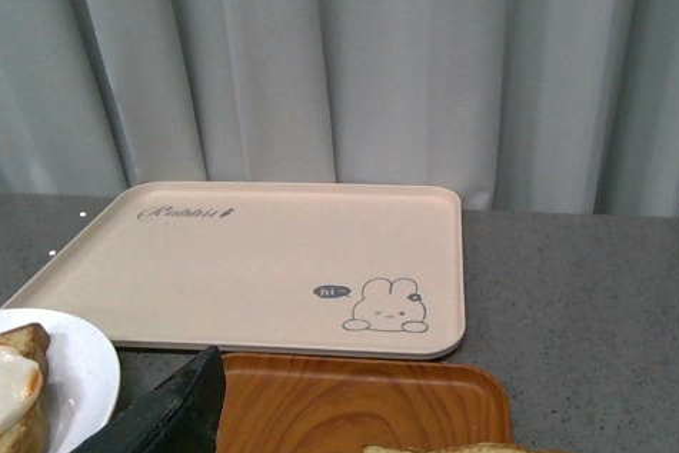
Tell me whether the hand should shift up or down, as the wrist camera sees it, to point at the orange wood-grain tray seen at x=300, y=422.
Down
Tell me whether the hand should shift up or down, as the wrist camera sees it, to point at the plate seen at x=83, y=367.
Down
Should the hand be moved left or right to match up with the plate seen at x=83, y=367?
Left
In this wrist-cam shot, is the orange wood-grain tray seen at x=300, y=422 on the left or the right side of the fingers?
Left
